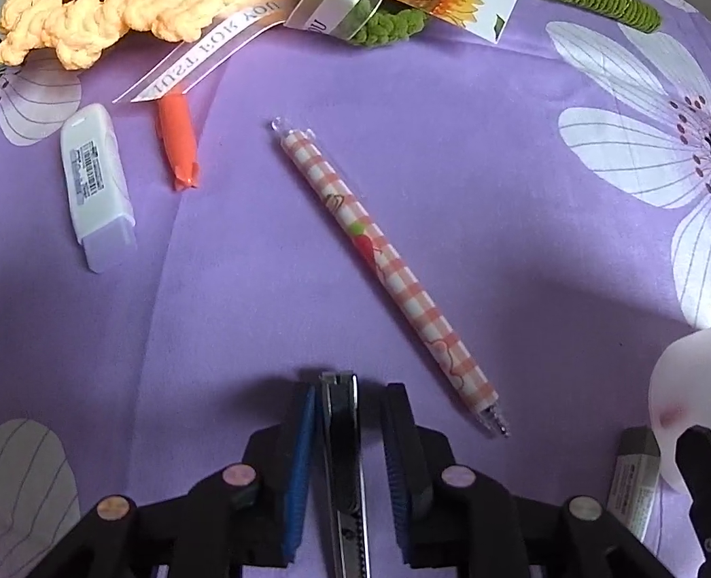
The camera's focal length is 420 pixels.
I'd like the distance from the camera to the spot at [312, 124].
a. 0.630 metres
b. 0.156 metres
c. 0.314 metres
b.
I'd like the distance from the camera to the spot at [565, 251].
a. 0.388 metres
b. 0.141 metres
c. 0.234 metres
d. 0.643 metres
b.
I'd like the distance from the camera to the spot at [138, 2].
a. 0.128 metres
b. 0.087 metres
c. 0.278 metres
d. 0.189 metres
a.
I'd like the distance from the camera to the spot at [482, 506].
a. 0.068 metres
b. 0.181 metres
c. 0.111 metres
a.
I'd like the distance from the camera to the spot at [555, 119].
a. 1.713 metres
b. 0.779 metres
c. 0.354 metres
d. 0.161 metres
d.
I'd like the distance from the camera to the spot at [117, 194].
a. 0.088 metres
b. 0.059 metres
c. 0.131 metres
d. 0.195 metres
c.
